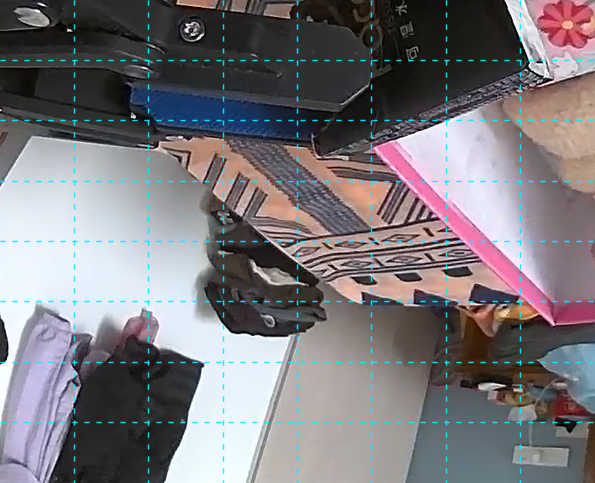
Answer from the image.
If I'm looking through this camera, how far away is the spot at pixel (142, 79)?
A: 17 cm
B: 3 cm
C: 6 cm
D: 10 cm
D

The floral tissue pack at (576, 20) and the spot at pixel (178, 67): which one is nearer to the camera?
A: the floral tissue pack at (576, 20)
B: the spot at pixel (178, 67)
B

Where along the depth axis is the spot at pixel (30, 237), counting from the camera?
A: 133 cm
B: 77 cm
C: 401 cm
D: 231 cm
A

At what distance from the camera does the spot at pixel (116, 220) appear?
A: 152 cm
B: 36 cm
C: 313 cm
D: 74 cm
A

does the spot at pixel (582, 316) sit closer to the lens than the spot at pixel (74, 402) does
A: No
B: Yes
B

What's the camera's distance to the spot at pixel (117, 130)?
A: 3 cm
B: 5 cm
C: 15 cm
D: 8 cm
C

